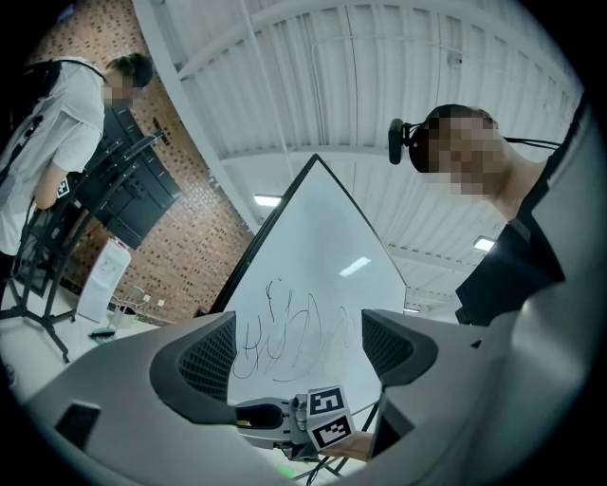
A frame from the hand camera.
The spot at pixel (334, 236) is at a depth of 0.46 metres.
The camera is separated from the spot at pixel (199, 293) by 2.25 metres.
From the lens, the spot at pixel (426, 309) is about 4.17 metres away.
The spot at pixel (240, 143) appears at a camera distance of 1.90 metres.
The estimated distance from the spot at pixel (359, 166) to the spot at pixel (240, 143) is 1.83 metres.
